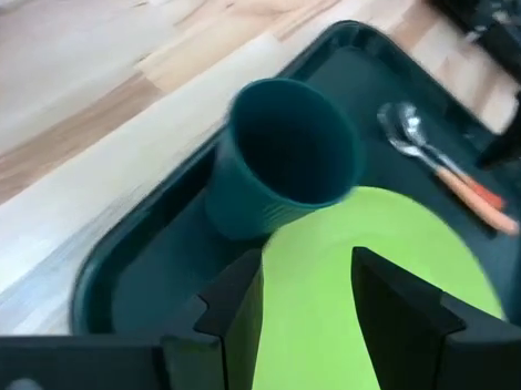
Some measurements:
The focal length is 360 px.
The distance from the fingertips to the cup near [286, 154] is 16.6 centimeters.
